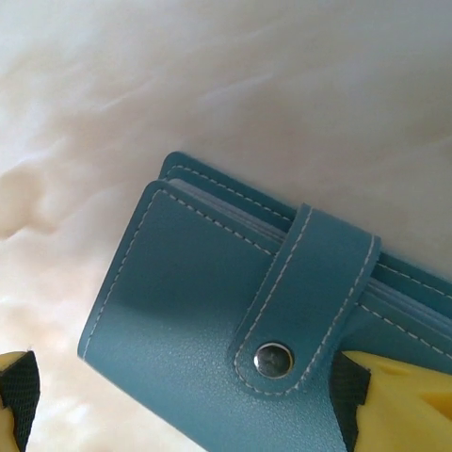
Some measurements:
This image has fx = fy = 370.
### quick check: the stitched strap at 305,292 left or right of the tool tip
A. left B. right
B

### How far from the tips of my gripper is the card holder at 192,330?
10 millimetres.

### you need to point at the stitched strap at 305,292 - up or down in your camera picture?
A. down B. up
B

